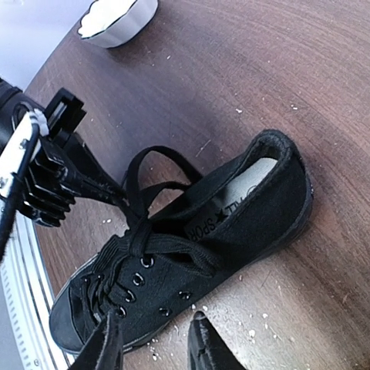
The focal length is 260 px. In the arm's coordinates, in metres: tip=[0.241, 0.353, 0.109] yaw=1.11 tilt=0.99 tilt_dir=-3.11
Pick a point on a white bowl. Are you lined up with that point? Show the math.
White bowl: at (118, 15)
Going straight down, the gripper lands at: (235, 304)
Gap right in the picture ≈ -0.075 m
Gap up in the picture ≈ 0.333 m
Picture right, in the arm's axes = (cos(yaw), sin(yaw)) = (cos(1.11), sin(1.11)) = (0.445, 0.896)
Picture up, in the arm's axes = (-sin(yaw), cos(yaw)) = (-0.896, 0.445)
Move = gap right · picture right + gap up · picture up = -0.075 · (0.445, 0.896) + 0.333 · (-0.896, 0.445) = (-0.332, 0.081) m
Target = tip + move = (0.241, 0.353) + (-0.332, 0.081) = (-0.091, 0.434) m
Length of the move = √((-0.332)² + 0.081²) = 0.342 m
Lined up (within 0.02 m)? 0.342 ≥ 0.02, so no
